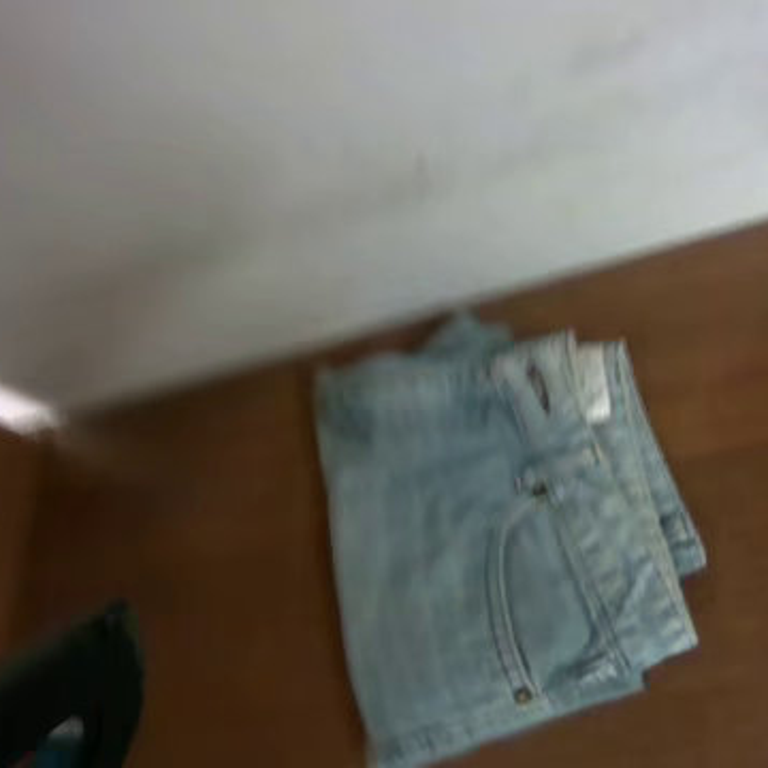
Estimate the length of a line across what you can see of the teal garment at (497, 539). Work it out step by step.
Physical size ~ 23.8 cm
Edges: (429, 343), (558, 713)
Apparent size = sqrt((558 - 429)**2 + (713 - 343)**2) = 392 px
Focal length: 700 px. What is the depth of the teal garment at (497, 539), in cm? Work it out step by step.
Depth = focal length * physical size / apparent size = 700 * 23.8 / 392 = 42.5 cm
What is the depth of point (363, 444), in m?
0.449
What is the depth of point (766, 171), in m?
0.428
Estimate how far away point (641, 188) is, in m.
0.433
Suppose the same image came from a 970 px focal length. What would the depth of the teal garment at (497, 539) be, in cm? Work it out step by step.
Depth = focal length * physical size / apparent size = 970 * 23.8 / 392 = 58.9 cm
